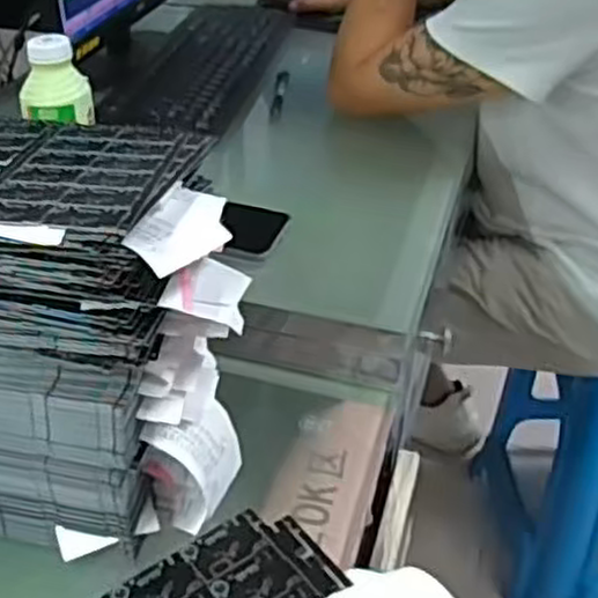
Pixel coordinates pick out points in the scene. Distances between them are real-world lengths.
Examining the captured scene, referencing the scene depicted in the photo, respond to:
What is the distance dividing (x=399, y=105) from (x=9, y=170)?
550mm

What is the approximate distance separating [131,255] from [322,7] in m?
0.97

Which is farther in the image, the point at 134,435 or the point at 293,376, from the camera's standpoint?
the point at 293,376

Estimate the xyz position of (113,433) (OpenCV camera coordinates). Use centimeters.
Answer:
(-9.6, 6.8, 43.6)

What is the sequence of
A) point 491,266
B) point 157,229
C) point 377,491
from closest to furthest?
point 157,229
point 377,491
point 491,266

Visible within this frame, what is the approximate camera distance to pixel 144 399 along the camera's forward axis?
0.46 metres

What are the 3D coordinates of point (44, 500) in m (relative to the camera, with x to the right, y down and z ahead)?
(-0.141, 0.110, 0.470)

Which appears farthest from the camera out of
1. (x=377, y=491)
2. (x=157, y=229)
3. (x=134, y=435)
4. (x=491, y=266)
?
(x=491, y=266)

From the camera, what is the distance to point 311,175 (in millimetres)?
1005

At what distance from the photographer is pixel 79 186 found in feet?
1.37

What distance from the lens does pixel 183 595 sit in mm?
389

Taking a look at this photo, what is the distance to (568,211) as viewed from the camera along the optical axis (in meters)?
0.98

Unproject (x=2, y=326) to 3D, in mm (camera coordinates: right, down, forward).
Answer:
(-151, 14, 420)

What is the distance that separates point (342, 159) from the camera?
1.00 m

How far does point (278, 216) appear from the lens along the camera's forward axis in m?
0.76

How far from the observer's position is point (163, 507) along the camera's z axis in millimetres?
506

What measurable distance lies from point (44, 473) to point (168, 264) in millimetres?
152

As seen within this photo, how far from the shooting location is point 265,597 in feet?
1.28

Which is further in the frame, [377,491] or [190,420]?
[377,491]

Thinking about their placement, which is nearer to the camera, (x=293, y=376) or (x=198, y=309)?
(x=198, y=309)

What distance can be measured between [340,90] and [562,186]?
264mm

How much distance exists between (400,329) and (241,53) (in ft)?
1.75

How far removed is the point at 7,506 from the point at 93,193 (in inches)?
7.59
